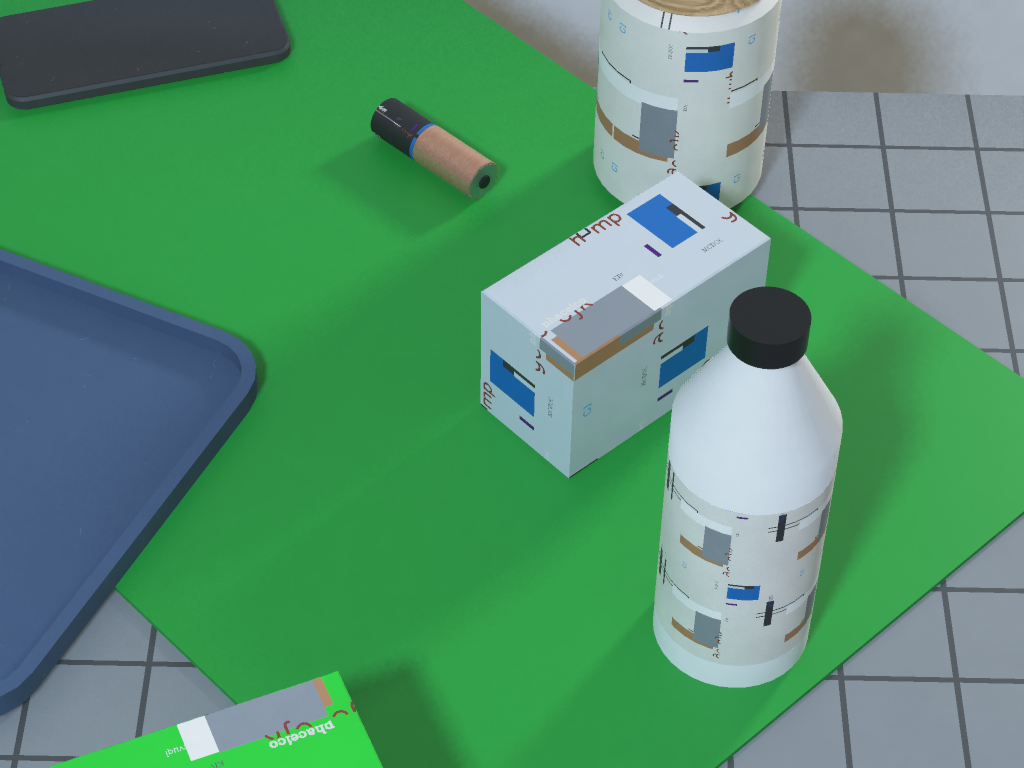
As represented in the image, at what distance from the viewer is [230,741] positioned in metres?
0.873

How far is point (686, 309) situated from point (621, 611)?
0.449 feet

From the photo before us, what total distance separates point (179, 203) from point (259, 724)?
38.1 cm

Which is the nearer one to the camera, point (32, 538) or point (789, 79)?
point (32, 538)

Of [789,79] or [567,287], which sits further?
[789,79]

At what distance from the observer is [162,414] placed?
3.558ft

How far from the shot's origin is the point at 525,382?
1.051 meters

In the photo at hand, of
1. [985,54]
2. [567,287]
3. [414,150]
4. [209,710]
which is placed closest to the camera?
[209,710]

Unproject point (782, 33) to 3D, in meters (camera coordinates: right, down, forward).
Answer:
(0.187, -0.243, 1.664)

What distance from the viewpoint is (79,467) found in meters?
1.062

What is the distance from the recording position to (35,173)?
1.199 m

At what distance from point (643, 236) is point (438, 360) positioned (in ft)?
0.386

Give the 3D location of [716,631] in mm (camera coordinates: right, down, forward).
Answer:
(82, 99, 963)

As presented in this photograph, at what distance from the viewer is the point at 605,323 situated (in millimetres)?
1028

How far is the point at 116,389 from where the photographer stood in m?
1.095

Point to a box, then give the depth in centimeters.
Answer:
(615, 321), 102.9 centimeters

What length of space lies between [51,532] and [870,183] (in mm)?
447

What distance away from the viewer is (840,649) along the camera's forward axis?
1.002m
